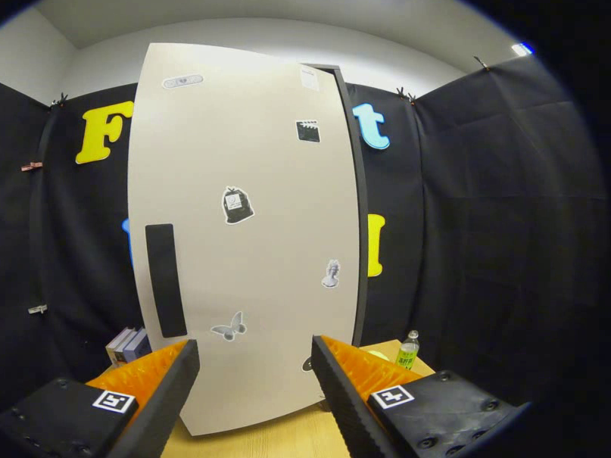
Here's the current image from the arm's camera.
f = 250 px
Question: Estimate how far from the lens point 434,327 is. Give it in cm. Just the number.
Answer: 101.7

Question: Give the depth of point 98,285 relative to the camera. Give it in cm. Just the number.
Answer: 72.8

Question: I'd like the distance from the camera to point 102,85. Give it in cm. Just the number.
Answer: 71.6

Question: Compute the depth of point 372,218 in camera coordinates. Give it in cm. Just the number.
Answer: 101.0

Question: distance camera point 291,53
Give it in cm. Just the number.
Answer: 93.5

Question: What's the z-distance of point 374,80 from the camera? Give it in cm. Just the number.
Answer: 102.5

Question: For the log: distance between point 65,113 and point 102,85? Give it in cm. Just the number.
Answer: 25.3

Question: Check: point 65,113 nearer than 200cm to camera?
Answer: Yes.

